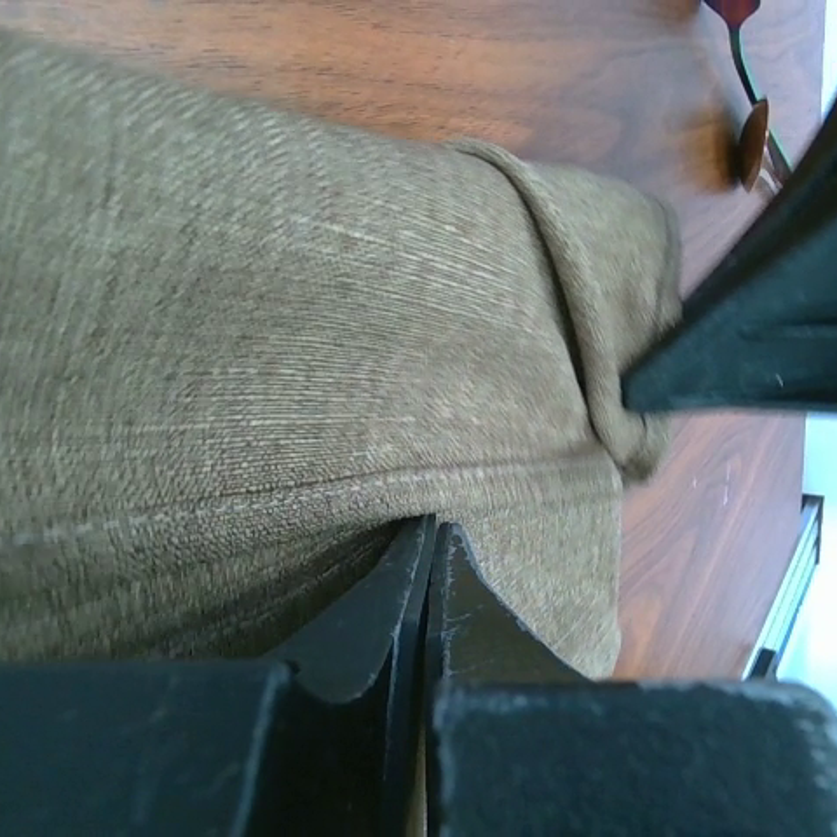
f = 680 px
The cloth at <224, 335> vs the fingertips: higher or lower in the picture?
higher

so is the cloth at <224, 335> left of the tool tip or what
yes

